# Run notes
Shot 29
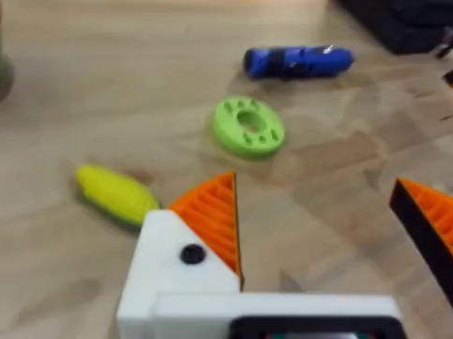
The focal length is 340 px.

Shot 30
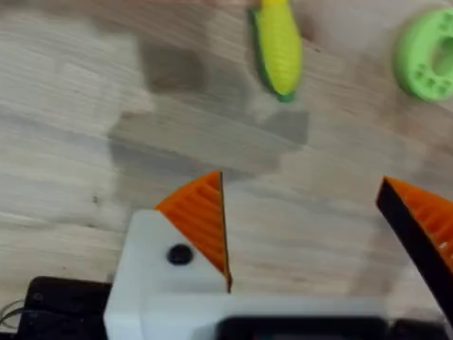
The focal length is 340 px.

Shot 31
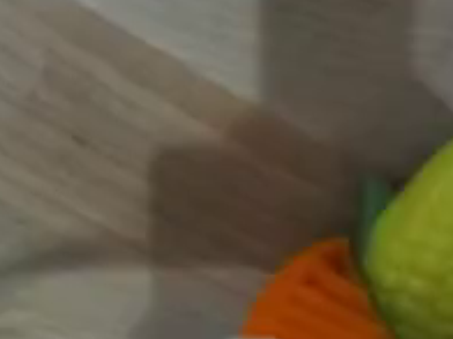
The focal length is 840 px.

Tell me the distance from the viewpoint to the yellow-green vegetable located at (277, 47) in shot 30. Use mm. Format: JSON {"answer_mm": 287}
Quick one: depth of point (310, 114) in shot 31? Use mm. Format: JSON {"answer_mm": 187}
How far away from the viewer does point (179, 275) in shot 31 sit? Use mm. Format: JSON {"answer_mm": 203}
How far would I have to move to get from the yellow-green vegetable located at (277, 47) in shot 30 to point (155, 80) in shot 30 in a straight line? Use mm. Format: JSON {"answer_mm": 106}
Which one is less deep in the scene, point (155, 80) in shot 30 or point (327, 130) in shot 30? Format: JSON {"answer": "point (155, 80) in shot 30"}
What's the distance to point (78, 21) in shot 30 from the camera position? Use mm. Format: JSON {"answer_mm": 262}
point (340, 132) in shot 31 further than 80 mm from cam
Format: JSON {"answer": true}
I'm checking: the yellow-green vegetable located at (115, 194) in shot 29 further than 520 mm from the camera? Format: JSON {"answer": false}
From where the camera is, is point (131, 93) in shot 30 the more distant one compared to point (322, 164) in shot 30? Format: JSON {"answer": false}
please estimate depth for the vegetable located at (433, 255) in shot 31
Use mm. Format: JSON {"answer_mm": 188}
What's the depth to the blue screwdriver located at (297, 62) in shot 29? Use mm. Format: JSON {"answer_mm": 495}
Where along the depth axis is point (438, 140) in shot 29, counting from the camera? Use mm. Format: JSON {"answer_mm": 572}
